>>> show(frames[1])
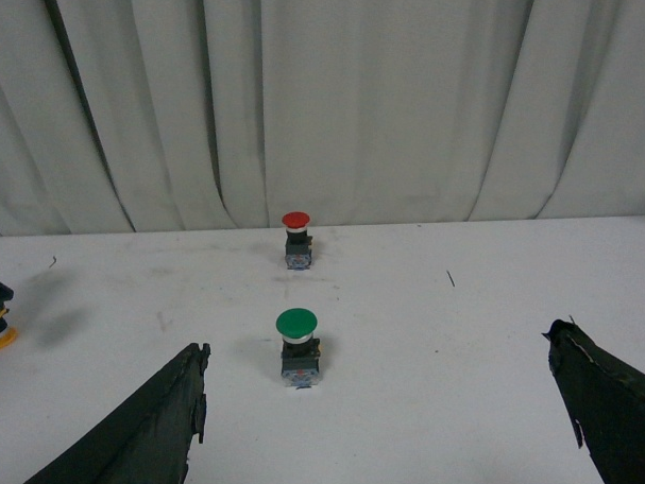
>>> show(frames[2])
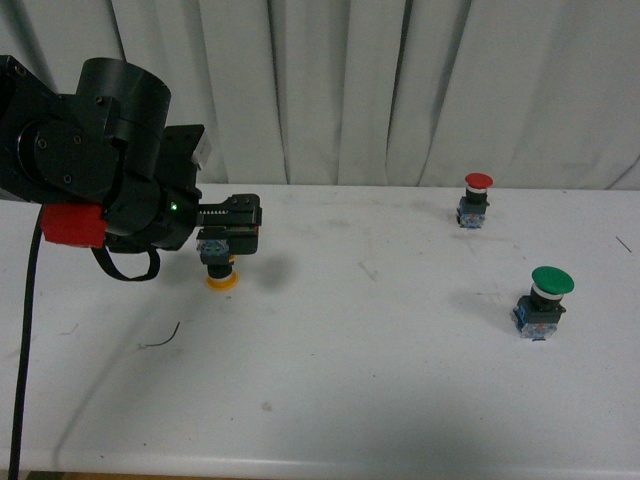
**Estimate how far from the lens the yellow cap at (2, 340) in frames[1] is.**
Somewhere near 485 mm.

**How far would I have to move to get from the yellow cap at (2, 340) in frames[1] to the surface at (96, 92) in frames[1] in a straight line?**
That's roughly 332 mm.

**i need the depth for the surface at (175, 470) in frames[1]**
The surface at (175, 470) in frames[1] sits about 84 mm away.

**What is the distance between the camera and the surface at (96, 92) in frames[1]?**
Roughly 569 mm from the viewpoint.

